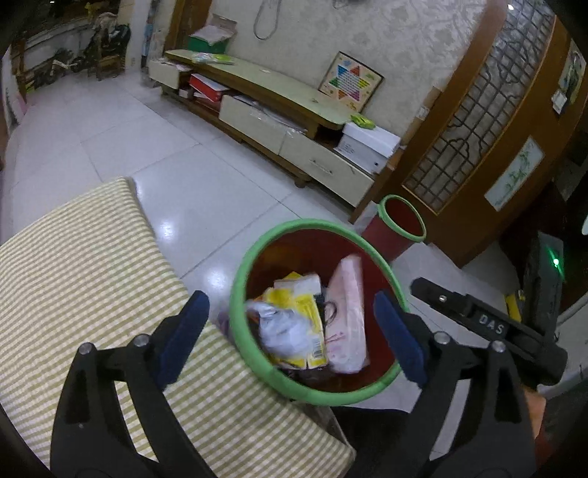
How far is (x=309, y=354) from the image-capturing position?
254mm

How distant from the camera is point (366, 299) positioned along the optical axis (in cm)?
38.2

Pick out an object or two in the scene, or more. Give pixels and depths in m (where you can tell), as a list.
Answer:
- pink plastic bag (347,313): 0.285 m
- white tiled floor (110,129)
- low TV cabinet (276,107): 1.013 m
- yellow package (305,313): 0.294 m
- crumpled white bag (283,331): 0.247 m
- striped cushion (92,276)

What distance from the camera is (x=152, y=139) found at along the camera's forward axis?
41.04 inches

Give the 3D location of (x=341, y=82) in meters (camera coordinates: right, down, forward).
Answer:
(0.282, -0.860, 1.090)

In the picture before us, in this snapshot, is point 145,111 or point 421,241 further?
point 145,111

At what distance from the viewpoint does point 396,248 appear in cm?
91.0

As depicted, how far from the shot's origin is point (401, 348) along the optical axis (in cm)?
7.6

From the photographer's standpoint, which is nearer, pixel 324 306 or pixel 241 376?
pixel 241 376

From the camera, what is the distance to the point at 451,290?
3.588 ft

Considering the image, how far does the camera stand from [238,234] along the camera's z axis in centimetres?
86.5

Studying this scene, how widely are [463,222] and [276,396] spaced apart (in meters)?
1.40

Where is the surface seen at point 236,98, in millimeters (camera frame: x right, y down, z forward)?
(-314, -733, 1074)

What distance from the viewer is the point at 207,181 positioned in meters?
0.98

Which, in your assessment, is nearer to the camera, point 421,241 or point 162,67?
point 421,241

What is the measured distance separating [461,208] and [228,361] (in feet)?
4.55

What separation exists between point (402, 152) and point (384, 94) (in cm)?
36.0

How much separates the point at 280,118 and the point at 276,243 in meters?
0.96
